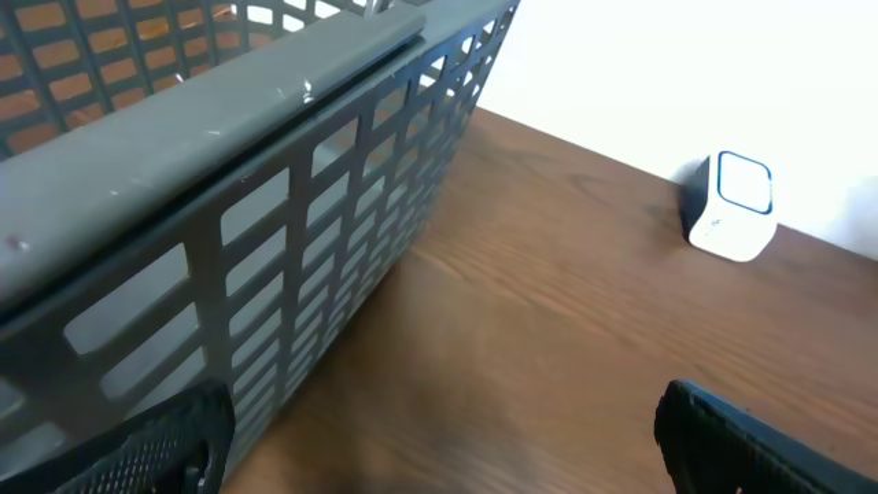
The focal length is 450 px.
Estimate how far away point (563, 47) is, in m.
0.59
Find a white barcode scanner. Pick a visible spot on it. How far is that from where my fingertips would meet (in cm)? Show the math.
Where the fingertips would meet: pixel (438, 405), depth ≈ 9.5 cm
White barcode scanner: pixel (730, 224), depth ≈ 52.4 cm
Forward = object depth − fingertip depth = 52.4 − 9.5 = 42.9 cm
Right of the fingertips ≈ 34.2 cm
Down from the fingertips ≈ -6.1 cm
Straight-line distance = √(forward² + right² + down²) = √(42.9² + 34.2² + (-6.1)²) = 55.2 cm
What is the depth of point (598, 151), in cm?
66.2
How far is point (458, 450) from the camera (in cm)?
31.6
